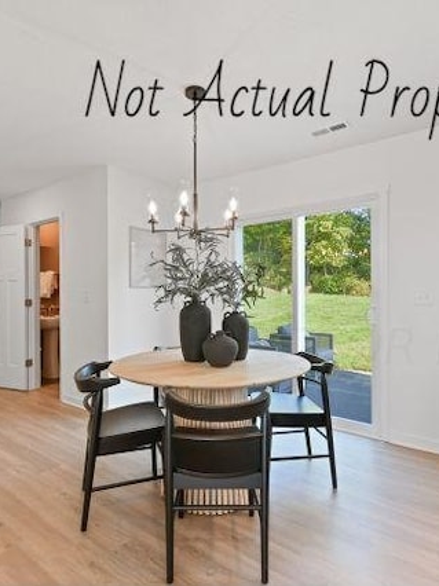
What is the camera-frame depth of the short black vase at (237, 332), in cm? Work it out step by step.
Opposite edges: (237, 310), (237, 360)
Actual span across the view ≈ 28.6 cm
Span in pixels = 360 - 310 = 50 px
Focal length ≈ 410 px
Depth = focal length · actual span / span in pixels = 410 · 28.6 / 50 = 234.5 cm
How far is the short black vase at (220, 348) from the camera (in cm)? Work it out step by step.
Opposite edges: (220, 330), (220, 367)
Actual span across the view ≈ 19.5 cm
Span in pixels = 367 - 330 = 37 px
Depth = focal length · actual span / span in pixels = 410 · 19.5 / 37 = 216.1 cm
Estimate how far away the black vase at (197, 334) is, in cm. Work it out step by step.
Opposite edges: (195, 299), (195, 362)
Actual span across the view ≈ 35.1 cm
Span in pixels = 362 - 299 = 63 px
Depth = focal length · actual span / span in pixels = 410 · 35.1 / 63 = 228.4 cm
